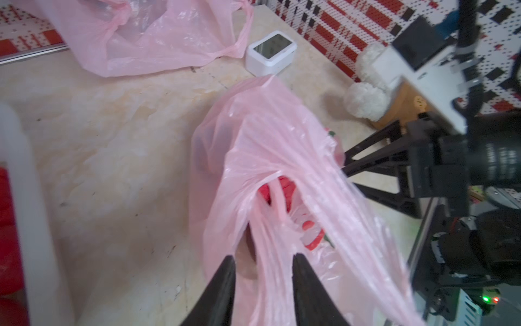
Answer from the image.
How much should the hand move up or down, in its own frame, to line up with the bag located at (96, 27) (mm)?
Go 133 mm up.
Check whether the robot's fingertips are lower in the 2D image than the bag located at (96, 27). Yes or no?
Yes.
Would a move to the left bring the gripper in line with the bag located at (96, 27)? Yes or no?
Yes.
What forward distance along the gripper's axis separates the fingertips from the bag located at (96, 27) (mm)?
Estimated 274 mm.
